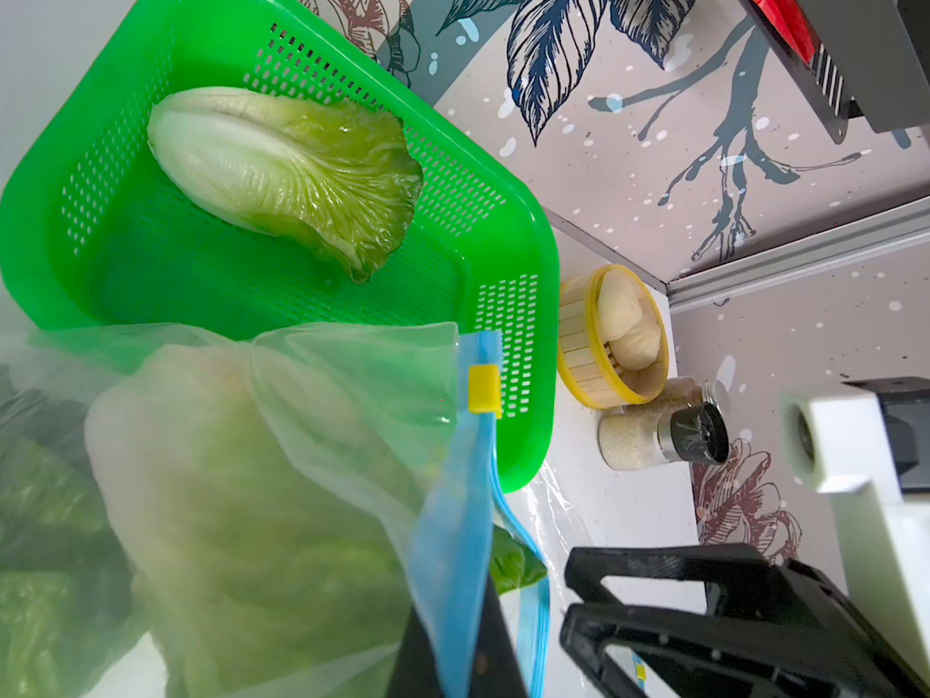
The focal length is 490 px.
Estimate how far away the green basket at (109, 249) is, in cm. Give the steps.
Actual span ~ 38.5 cm
Opposite edges: (54, 118), (557, 293)
Span in the image = sqrt((557 - 54)**2 + (293 - 118)**2) = 533 px
Distance = focal length * actual span / span in the image = 490 * 38.5 / 533 = 35.4 cm
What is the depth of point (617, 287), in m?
0.569
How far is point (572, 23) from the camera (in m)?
0.492
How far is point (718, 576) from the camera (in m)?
0.200
